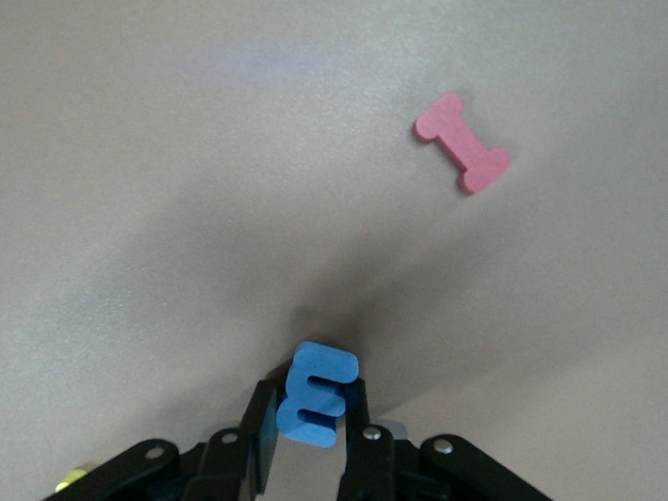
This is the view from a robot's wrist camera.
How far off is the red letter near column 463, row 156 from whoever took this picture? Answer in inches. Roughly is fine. 5 in
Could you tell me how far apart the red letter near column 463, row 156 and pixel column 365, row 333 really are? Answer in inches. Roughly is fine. 3 in
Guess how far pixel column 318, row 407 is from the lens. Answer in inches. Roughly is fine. 6 in
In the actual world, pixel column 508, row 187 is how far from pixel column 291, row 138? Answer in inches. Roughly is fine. 3 in
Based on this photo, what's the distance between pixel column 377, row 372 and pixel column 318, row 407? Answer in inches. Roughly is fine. 1 in
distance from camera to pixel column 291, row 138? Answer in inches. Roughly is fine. 5 in
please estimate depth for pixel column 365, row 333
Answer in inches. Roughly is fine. 6 in
